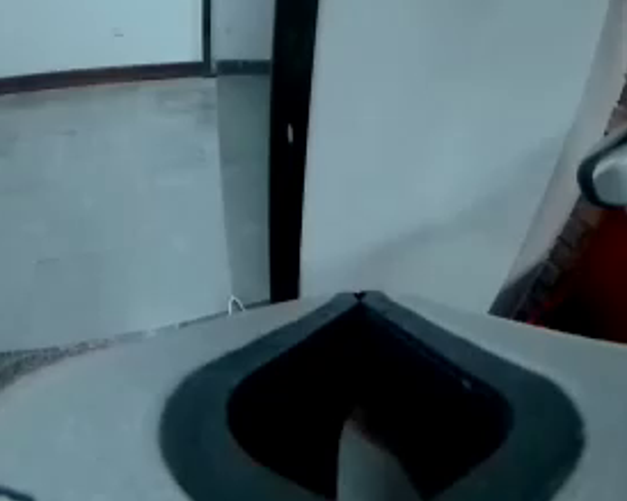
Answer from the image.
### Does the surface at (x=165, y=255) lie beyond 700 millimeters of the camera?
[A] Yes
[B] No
A

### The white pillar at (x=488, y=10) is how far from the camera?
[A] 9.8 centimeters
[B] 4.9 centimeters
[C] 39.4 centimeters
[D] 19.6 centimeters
C

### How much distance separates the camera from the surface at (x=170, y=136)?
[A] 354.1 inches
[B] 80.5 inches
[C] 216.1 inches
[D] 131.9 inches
B

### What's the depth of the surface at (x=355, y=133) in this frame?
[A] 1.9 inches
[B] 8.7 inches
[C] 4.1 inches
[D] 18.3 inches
D

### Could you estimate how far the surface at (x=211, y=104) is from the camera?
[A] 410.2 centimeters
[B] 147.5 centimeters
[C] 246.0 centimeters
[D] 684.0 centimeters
C

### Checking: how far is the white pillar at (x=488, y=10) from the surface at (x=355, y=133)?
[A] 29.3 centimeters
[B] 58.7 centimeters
A

